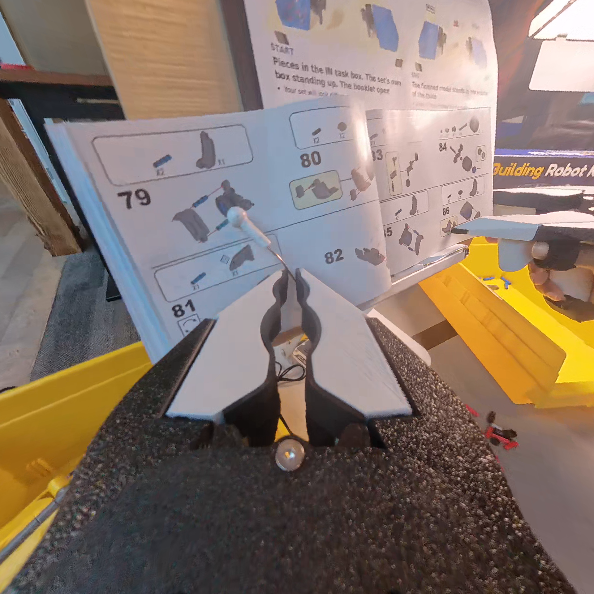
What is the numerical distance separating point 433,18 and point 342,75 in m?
0.137

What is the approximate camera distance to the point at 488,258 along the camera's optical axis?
0.491m

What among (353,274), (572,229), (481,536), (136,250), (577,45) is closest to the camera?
(481,536)

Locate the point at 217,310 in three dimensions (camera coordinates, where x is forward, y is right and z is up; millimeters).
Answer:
(139, -45, -8)

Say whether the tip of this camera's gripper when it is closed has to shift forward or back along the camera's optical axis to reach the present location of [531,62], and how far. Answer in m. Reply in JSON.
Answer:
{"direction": "forward", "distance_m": 0.240}

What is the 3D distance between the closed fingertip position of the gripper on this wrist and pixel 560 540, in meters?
0.317

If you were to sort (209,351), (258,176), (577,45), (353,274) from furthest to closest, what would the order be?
(577,45) > (353,274) > (258,176) > (209,351)

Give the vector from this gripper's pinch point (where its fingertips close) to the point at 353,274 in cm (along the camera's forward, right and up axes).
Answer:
(2.1, 3.9, 0.1)

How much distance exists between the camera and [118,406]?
65 mm

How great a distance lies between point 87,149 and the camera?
10.5 cm

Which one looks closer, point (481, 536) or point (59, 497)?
point (481, 536)

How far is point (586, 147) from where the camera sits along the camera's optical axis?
1.410 feet

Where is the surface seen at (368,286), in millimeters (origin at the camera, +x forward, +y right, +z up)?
(179, 51, 8)

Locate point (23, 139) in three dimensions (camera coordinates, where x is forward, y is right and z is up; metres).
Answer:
(1.581, -1.735, 0.996)

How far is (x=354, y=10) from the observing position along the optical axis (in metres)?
0.176

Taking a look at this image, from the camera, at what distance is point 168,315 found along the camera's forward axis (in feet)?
0.423

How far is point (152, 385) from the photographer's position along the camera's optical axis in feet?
0.232

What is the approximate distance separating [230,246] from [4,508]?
286 millimetres

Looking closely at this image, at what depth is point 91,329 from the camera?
1.305 m

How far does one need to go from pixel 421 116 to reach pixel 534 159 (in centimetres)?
34.4

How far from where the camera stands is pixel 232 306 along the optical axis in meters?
0.103

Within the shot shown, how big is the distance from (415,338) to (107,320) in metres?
1.559

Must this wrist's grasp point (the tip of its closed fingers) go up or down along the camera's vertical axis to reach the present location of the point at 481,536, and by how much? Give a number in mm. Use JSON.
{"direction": "down", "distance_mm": 55}

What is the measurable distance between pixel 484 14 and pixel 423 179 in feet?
0.667

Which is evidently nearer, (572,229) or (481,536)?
(481,536)

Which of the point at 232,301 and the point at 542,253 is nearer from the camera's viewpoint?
the point at 232,301

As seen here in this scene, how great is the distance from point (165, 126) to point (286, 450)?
14.2 cm
